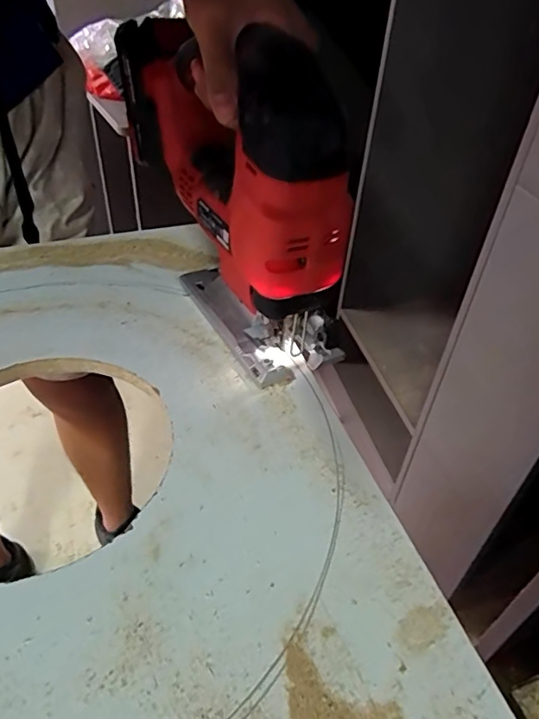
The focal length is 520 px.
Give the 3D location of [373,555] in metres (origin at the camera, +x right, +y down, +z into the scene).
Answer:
(0.058, 0.109, 0.288)

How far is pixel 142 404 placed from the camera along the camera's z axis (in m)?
1.338

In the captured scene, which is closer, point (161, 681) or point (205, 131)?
point (161, 681)

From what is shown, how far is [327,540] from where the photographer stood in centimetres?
29.4

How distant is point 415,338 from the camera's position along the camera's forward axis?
47.76 inches

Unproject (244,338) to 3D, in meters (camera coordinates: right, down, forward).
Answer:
(-0.019, -0.017, 0.407)

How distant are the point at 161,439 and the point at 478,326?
82.4 cm

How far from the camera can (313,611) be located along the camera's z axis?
0.264 m

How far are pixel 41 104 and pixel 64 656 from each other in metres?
0.503

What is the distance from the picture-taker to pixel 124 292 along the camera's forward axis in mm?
458

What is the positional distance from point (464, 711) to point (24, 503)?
114.3 centimetres

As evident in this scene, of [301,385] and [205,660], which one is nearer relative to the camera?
[205,660]

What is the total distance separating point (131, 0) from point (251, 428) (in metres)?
1.842

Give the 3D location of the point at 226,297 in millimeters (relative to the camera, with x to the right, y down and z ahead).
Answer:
(-37, -53, 443)

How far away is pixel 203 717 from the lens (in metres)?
0.227

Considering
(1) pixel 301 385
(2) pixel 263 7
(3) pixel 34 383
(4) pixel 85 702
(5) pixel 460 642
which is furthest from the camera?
(3) pixel 34 383

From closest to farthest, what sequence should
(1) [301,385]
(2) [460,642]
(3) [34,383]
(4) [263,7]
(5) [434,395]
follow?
(2) [460,642] < (4) [263,7] < (1) [301,385] < (3) [34,383] < (5) [434,395]

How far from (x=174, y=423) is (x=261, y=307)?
0.100 metres

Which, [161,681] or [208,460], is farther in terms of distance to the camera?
[208,460]

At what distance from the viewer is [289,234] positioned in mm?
316

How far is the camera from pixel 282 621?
0.259 m

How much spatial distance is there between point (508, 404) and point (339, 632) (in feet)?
2.016

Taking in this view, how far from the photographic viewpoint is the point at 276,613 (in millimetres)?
262
